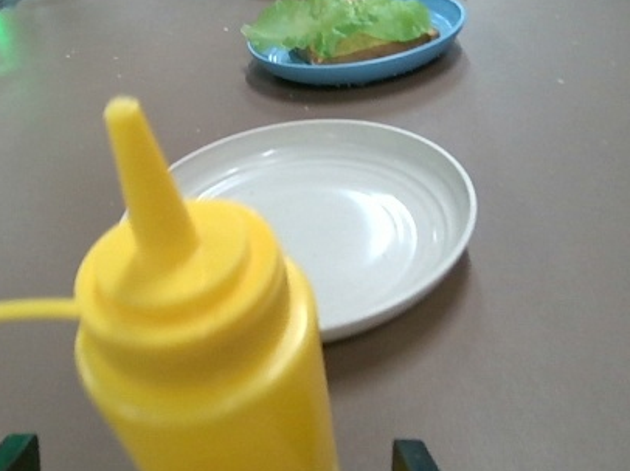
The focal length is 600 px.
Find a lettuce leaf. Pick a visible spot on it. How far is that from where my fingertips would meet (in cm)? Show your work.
Where the fingertips would meet: at (221, 451), depth ≈ 16.4 cm
Lettuce leaf: at (314, 22), depth ≈ 54.1 cm
Ahead = object depth - fingertip depth = 54.1 - 16.4 = 37.7 cm
Right of the fingertips ≈ 5.9 cm
Down from the fingertips ≈ -25.1 cm
Distance = sqrt(ahead^2 + right^2 + down^2) = sqrt(37.7^2 + 5.9^2 + (-25.1)^2) = 45.7 cm
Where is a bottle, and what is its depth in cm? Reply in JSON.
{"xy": [200, 350], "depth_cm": 9.5}
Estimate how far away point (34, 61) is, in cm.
71.2
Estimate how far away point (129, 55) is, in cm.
67.1
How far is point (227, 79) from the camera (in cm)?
56.6
